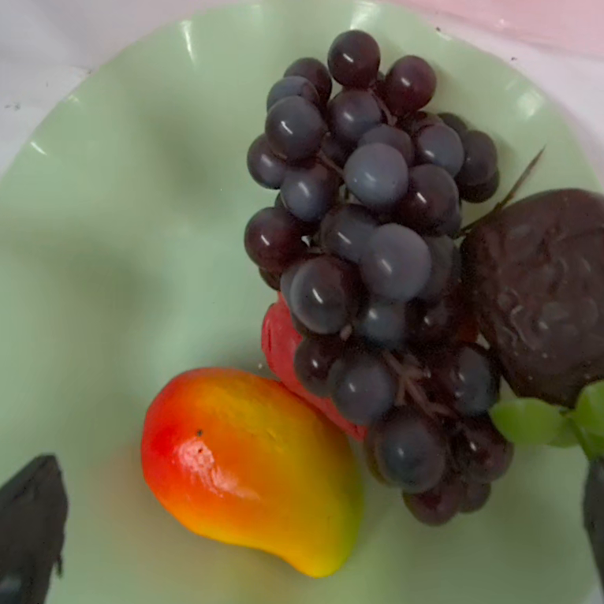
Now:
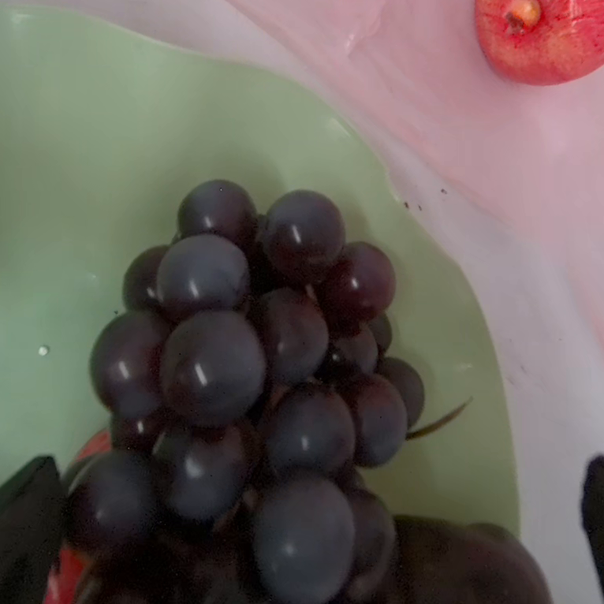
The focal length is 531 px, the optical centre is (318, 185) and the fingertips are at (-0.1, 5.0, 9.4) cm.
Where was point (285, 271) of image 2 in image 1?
[346, 80]
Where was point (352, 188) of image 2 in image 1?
[401, 37]
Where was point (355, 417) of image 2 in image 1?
[412, 137]
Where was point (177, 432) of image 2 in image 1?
[290, 172]
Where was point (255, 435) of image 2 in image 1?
[337, 168]
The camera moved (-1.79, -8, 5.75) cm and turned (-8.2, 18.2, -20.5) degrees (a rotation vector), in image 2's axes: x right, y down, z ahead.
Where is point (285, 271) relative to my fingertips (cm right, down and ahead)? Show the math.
Same point in image 1: (346, 80)
Lens distortion: small
Corrected for the turn = (346, 80) rotated by (8.2, -18.2, 20.5) degrees = (228, -18)
Parallax in y = -18 − 271 = -289 px
Pixels from centre = -18 − 185 = -203 px
Depth = (focal length × move down − pixels from centre × move ahead) / parallax = (531 × (-8) − (-203) × 5.75) / (-289) = (-4248 − (-1167.25)) / (-289) = -3080.75 / (-289) = 10.7 cm
Right of the camera = (x − centre x) × depth / focal length = (285 − 318) × 10.7 / 531 = -0.7 cm
Down from the camera = (y − centre y) × depth / focal length = (271 − 185) × 10.7 / 531 = 1.7 cm
Offset = (right, down, depth) − fingertips = (-0.7, 1.7, 10.7) − (-0.1, 5.0, 9.4) = (-0.6, -3.3, 1.3) cm
If I closed now, would that point be between the fingertips? no
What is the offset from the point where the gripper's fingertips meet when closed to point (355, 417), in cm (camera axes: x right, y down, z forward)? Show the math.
Same point in image 1: (412, 137)
Lens distortion: small
Corrected for the turn = (412, 137) rotated by (8.2, -18.2, 20.5) degrees = (270, 67)
Parallax in y = 67 − 417 = -350 px
Pixels from centre = 67 − 185 = -118 px
Depth = (focal length × move down − pixels from centre × move ahead) / parallax = (531 × (-8) − (-118) × 5.75) / (-350) = (-4248 − (-678.5)) / (-350) = -3569.5 / (-350) = 10.2 cm
Right of the camera ≈ 0.7 cm
Down from the camera ≈ 4.2 cm
Offset = (right, down, depth) − fingertips = (0.7, 4.2, 10.2) − (-0.1, 5.0, 9.4) = (0.8, -0.8, 0.8) cm
If I closed now, would that point be between the fingertips? maybe
